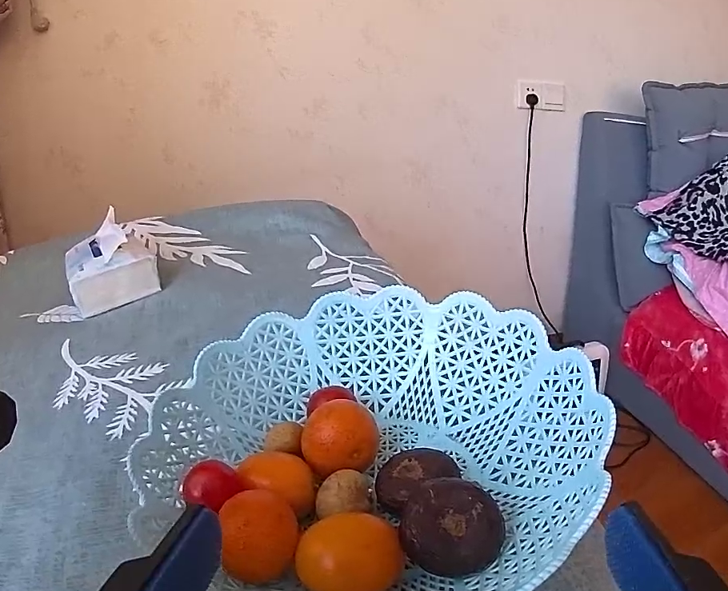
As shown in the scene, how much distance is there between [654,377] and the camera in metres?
1.209

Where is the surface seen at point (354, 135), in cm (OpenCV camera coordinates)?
(-3.0, -43.5, 129.1)

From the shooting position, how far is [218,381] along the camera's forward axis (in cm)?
26.7

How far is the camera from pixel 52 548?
0.658ft

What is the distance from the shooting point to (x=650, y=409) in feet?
4.102

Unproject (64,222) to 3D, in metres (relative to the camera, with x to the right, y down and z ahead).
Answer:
(-0.808, -0.225, 1.150)

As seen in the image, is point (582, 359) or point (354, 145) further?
point (354, 145)

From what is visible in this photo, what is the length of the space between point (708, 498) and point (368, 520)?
1.309 meters

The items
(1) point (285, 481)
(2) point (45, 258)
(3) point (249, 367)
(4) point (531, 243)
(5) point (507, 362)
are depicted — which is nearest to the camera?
(1) point (285, 481)

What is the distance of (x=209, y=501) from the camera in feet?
0.619

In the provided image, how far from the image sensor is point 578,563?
0.573 feet

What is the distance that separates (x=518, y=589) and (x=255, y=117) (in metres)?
1.262

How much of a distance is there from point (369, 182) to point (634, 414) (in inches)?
41.62

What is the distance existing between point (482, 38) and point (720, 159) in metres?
0.851

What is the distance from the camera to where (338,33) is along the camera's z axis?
3.858 ft

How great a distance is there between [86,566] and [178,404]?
3.98 inches

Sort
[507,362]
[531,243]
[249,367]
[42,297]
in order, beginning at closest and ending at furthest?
[507,362] → [249,367] → [42,297] → [531,243]

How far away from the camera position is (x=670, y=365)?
3.743ft

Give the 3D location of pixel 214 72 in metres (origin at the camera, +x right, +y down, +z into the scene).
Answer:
(-0.387, -0.580, 1.134)

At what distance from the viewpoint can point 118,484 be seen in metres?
0.248

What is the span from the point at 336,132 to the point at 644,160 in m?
0.964

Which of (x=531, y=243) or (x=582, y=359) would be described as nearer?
(x=582, y=359)
